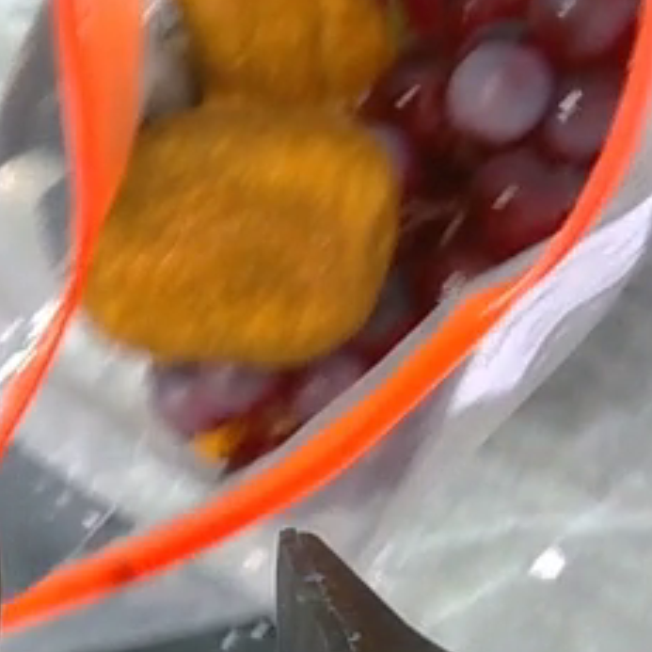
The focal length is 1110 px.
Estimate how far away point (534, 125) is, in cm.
23.7
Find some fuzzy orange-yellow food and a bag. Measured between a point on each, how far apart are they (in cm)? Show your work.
Fuzzy orange-yellow food: at (252, 224), depth ≈ 22.0 cm
Bag: at (359, 148), depth ≈ 22.5 cm
Difference across the image ≈ 2.8 cm
Depth difference = 22.5 − 22.0 = 0.5 cm
Straight-line distance = √(difference across the image² + depth difference²) = √(2.8² + 0.5²) = 2.8 cm
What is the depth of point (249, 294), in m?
0.221
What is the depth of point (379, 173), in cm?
22.4
